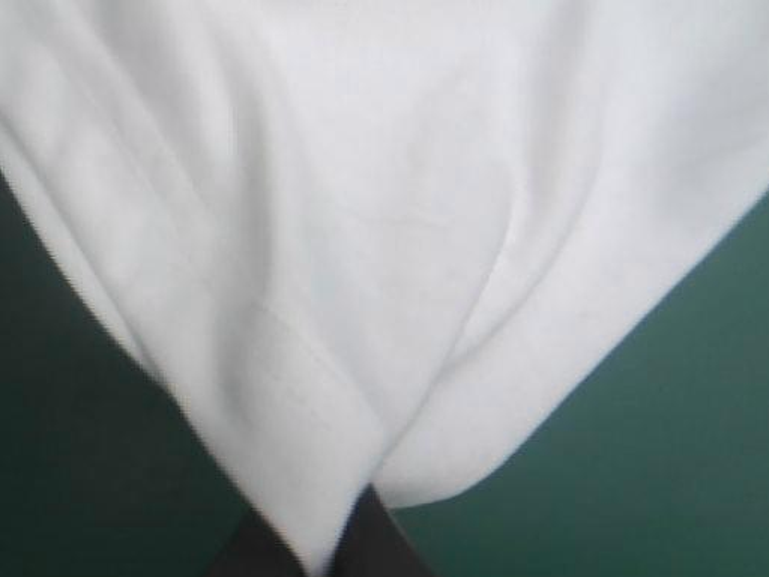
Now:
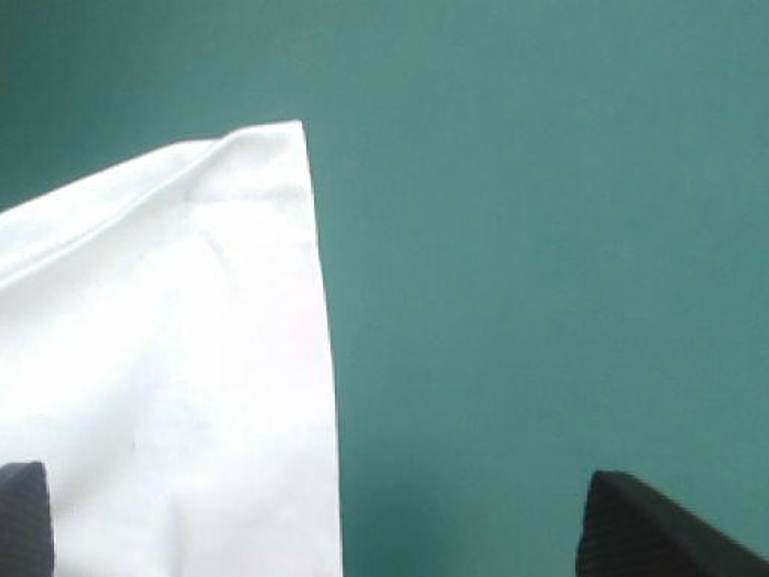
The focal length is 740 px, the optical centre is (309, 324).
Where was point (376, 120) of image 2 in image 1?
out of view
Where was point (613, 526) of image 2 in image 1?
on the gripper
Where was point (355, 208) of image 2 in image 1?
out of view
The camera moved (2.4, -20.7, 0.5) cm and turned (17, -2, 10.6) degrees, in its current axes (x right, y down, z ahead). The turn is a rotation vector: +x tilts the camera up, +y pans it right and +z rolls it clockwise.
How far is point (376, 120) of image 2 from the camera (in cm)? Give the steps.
Same point in image 1: out of view, so can't triangulate
Depth ~ 23.5 cm
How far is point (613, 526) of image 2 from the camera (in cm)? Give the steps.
Same point in image 1: it moves with the camera, so can't triangulate
Depth ~ 11.0 cm
